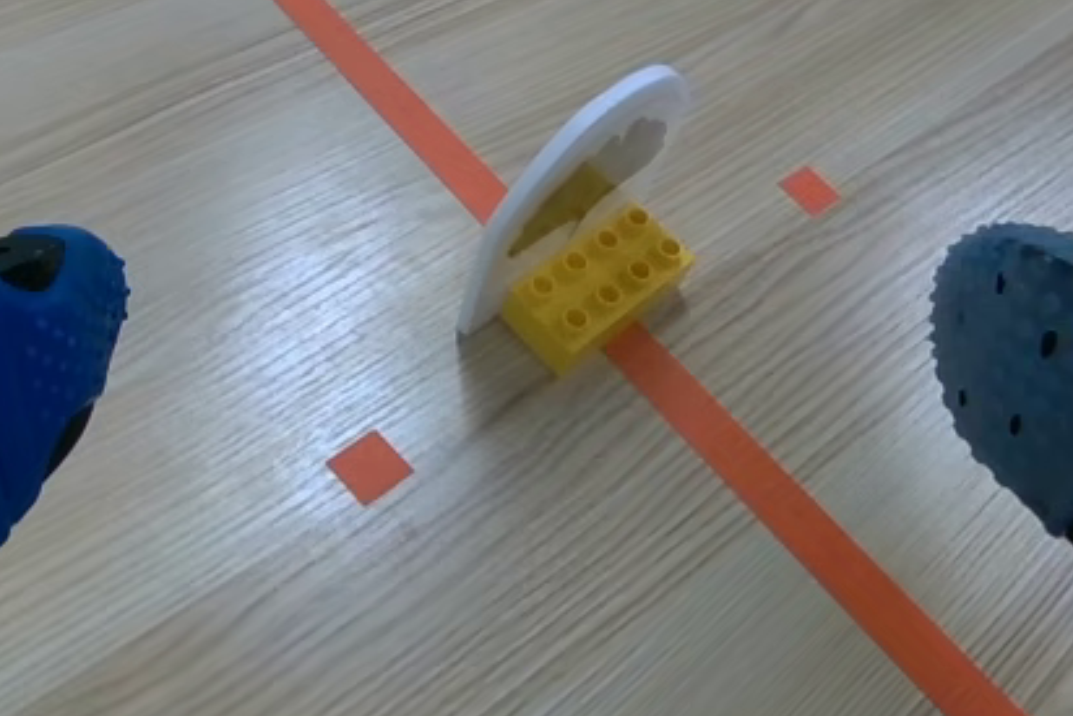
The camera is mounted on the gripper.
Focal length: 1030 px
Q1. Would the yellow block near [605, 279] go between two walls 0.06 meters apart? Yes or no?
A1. Yes.

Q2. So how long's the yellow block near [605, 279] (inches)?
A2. 2.5 inches.

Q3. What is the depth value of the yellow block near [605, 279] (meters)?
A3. 0.347 meters.

